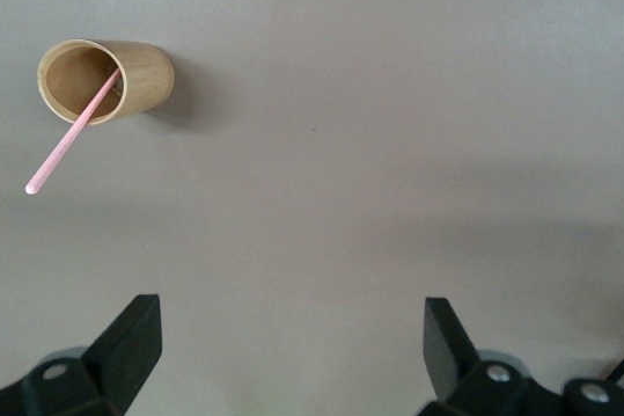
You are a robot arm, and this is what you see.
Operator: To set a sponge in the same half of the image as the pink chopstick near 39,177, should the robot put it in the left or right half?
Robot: left
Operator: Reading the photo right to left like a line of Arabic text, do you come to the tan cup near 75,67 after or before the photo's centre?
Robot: after
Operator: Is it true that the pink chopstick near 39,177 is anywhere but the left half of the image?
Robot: no
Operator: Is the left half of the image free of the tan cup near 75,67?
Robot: no
